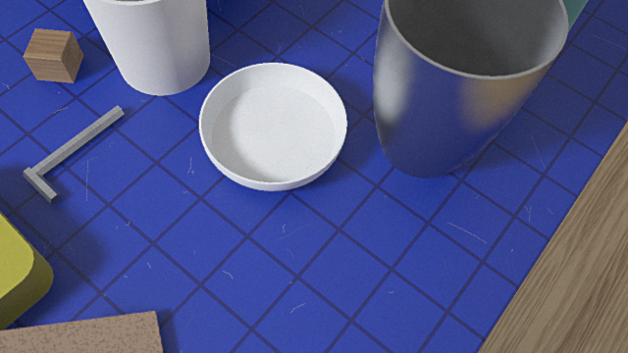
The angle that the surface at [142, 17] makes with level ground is 87°.
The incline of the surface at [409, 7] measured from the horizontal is 87°.
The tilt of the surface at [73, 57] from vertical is 0°.
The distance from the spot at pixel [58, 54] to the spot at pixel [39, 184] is 9 cm.
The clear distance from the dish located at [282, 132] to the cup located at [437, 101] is 2 cm.
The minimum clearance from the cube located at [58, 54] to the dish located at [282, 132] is 10 cm.
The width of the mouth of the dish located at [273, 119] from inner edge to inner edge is 9 cm.
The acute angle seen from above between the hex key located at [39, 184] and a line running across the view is 49°.
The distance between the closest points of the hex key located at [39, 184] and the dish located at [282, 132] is 6 cm.
